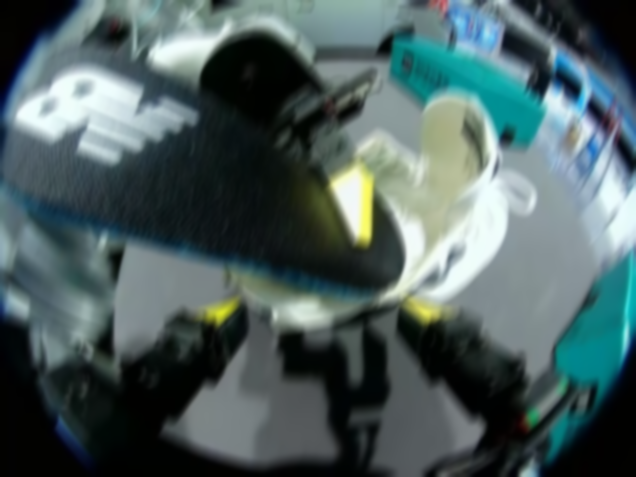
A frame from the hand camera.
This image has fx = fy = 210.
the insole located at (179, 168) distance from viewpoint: 46 mm.
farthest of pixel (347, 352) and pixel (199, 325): Pixel (347, 352).
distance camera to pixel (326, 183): 113 mm.
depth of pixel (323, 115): 123 mm.
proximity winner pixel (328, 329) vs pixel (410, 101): Pixel (328, 329).
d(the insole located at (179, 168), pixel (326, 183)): 79 mm.
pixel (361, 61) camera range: 602 mm.
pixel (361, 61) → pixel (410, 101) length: 403 mm.
